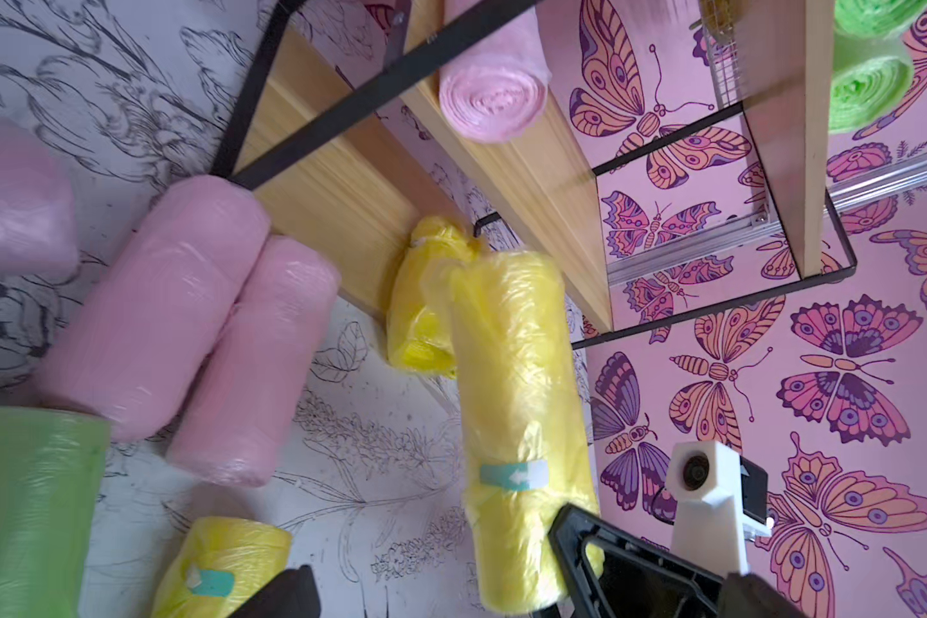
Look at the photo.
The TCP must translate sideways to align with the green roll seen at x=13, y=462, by 18.1cm to the left.
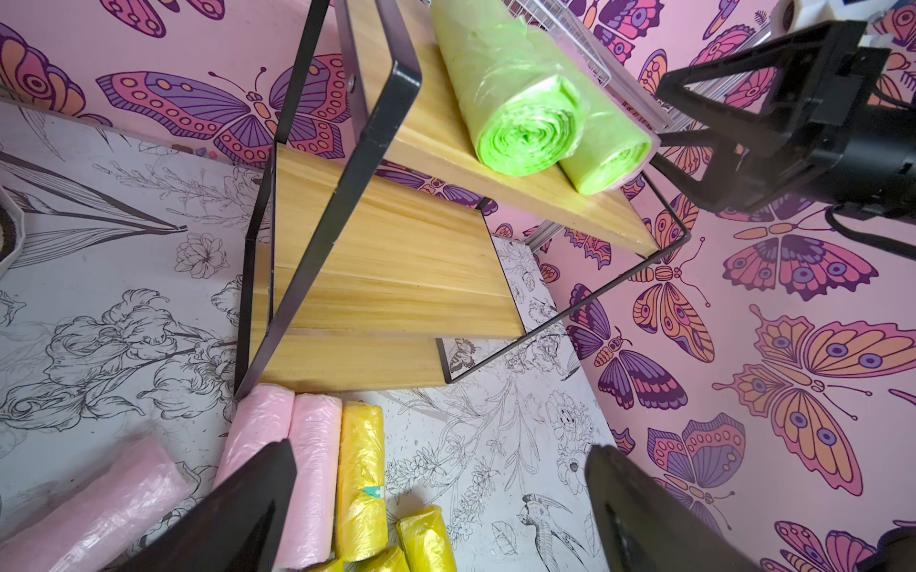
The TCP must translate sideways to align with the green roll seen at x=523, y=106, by 3.7cm to the right.
